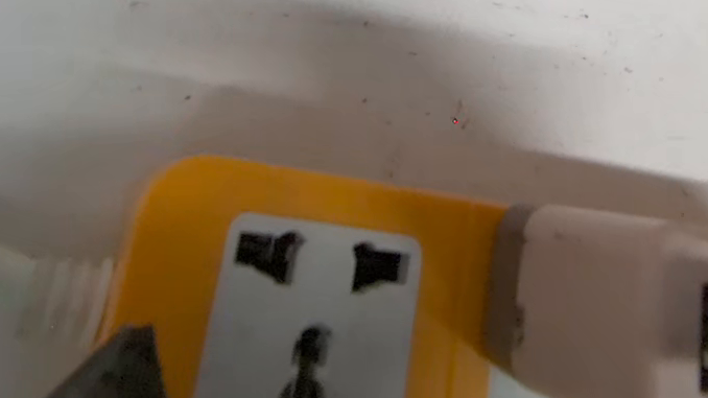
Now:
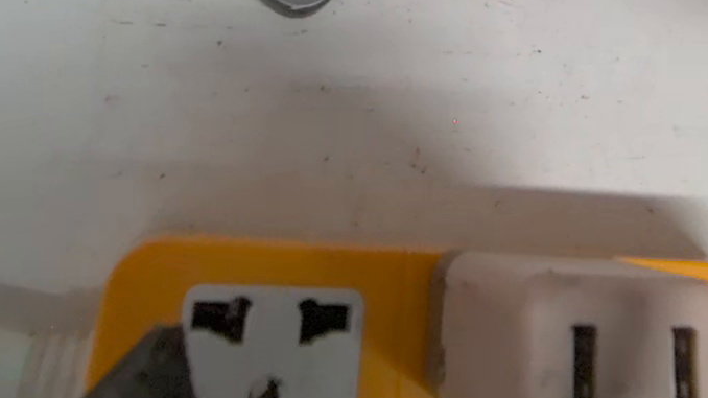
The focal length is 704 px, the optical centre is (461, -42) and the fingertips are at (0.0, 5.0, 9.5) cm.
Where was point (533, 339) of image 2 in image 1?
[661, 295]
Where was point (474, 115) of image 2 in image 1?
[520, 73]
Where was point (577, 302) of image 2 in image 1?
[702, 261]
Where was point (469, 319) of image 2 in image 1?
[567, 273]
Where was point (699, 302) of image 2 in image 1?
out of view
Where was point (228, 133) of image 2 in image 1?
[263, 58]
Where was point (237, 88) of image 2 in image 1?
[276, 11]
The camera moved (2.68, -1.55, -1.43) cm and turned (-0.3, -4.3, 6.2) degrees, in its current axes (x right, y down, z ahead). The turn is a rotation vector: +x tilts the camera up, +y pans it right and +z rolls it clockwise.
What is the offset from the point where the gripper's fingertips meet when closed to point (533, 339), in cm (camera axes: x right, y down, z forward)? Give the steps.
Same point in image 1: (661, 295)
Lens distortion: small
With the camera's turn undone = (661, 295) rotated by (0.3, 4.3, -6.2) degrees = (755, 272)
Disparity in x = 755 − 533 = 222 px
Pixels from centre = 755 − 461 = 294 px
Depth = (focal length × move right − pixels from centre × move ahead) / disparity = (704 × 2.68 − 294 × (-1.43)) / 222 = (1886.72 − (-420.42)) / 222 = 2307.14 / 222 = 10.4 cm
Right of the camera ≈ 1.1 cm
Down from the camera ≈ 5.3 cm
Offset = (right, down, depth) − fingertips = (1.1, 5.3, 10.4) − (0.0, 5.0, 9.5) = (1.1, 0.3, 0.9) cm
Between the fingers? maybe
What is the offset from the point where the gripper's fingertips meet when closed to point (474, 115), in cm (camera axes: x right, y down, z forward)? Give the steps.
Same point in image 1: (520, 73)
Lens distortion: small
With the camera's turn undone = (520, 73) rotated by (0.3, 4.3, -6.2) degrees = (586, 60)
Disparity in x = 586 − 474 = 112 px
Pixels from centre = 586 − 461 = 125 px
Depth = (focal length × move right − pixels from centre × move ahead) / disparity = (704 × 2.68 − 125 × (-1.43)) / 112 = (1886.72 − (-178.75)) / 112 = 2065.47 / 112 = 18.4 cm
Right of the camera ≈ 0.3 cm
Down from the camera ≈ 3.9 cm
Offset = (right, down, depth) − fingertips = (0.3, 3.9, 18.4) − (0.0, 5.0, 9.5) = (0.3, -1.1, 8.9) cm
Between the fingers? no
